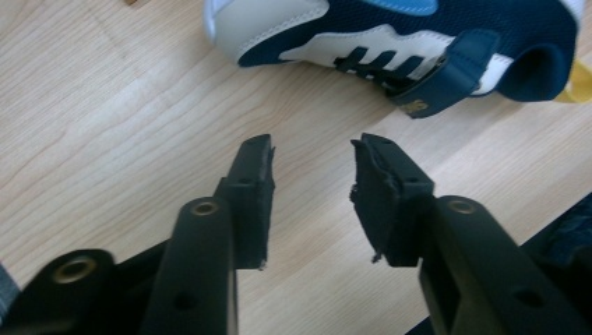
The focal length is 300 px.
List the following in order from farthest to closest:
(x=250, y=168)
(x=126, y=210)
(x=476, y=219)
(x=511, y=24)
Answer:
(x=126, y=210) → (x=511, y=24) → (x=250, y=168) → (x=476, y=219)

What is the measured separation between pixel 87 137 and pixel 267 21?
0.158 metres

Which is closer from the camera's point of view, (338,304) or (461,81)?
(461,81)

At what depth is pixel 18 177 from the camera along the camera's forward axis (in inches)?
8.26

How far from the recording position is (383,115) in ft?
0.714

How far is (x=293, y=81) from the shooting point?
21.6cm

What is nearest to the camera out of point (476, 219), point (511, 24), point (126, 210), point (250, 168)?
point (476, 219)

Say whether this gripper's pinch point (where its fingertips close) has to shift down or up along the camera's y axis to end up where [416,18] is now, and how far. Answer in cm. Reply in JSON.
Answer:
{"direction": "up", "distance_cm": 6.5}

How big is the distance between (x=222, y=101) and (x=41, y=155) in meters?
0.132

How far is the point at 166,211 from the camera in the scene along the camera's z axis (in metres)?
0.213

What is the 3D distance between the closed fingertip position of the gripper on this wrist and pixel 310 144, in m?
0.109

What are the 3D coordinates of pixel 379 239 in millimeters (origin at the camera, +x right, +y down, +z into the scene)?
(25, 22, 91)

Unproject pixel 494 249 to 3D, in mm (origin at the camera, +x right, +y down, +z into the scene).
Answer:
(40, 16, 61)

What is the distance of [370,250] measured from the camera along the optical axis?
0.217m

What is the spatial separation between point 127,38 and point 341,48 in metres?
0.157

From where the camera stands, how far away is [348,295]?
0.710ft

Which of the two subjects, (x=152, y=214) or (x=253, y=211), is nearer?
(x=253, y=211)

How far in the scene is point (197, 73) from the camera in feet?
0.701

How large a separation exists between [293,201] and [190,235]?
0.494ft

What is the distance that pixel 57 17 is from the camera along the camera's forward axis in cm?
21.1

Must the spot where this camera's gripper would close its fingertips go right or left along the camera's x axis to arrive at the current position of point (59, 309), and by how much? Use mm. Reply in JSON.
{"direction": "left", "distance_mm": 45}

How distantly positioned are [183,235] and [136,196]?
170 mm

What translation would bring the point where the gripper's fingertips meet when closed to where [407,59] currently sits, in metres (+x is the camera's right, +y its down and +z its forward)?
(0.053, -0.052, 0.050)

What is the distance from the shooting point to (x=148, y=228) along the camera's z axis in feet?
0.696

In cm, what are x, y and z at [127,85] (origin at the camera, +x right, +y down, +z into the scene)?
(-11.9, -5.8, 21.2)

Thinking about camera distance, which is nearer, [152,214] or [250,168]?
[250,168]

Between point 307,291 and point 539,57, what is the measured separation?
7.85 inches
